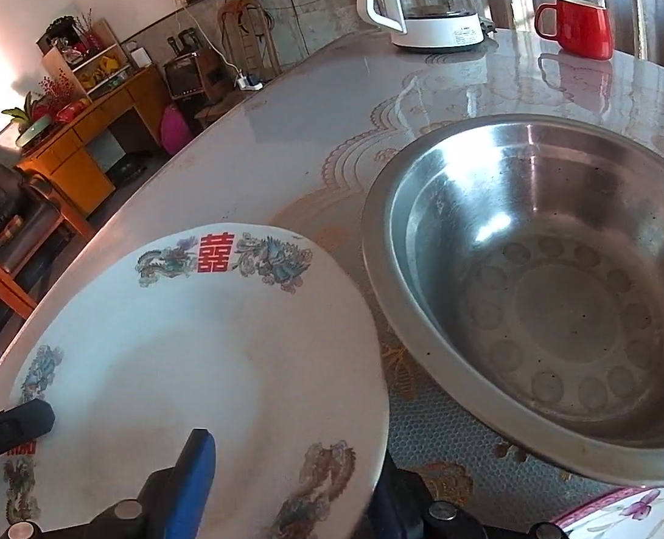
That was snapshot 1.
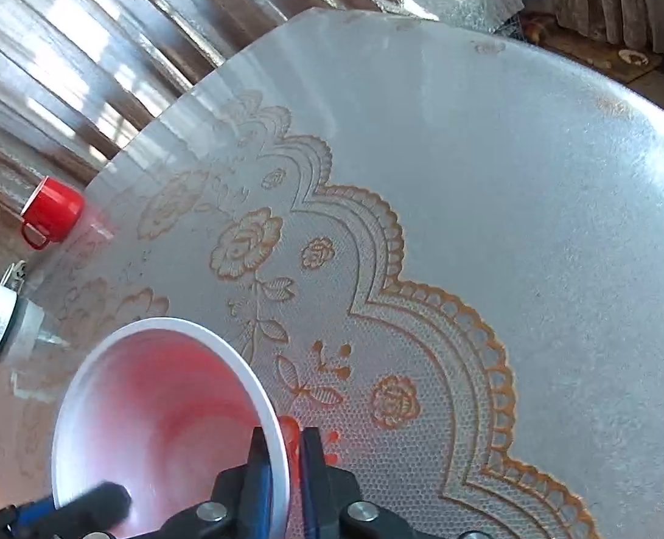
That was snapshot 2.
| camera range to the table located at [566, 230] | 15 centimetres |
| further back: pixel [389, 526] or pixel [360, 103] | pixel [360, 103] |
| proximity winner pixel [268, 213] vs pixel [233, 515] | pixel [233, 515] |
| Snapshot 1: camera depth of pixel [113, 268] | 20 centimetres |
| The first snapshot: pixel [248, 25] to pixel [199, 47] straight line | 45 centimetres |
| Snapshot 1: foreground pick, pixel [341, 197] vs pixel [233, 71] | pixel [341, 197] |
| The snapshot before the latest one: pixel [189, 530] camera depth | 7 centimetres |
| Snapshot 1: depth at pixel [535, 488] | 10 centimetres |
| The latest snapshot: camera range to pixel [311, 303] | 19 centimetres |
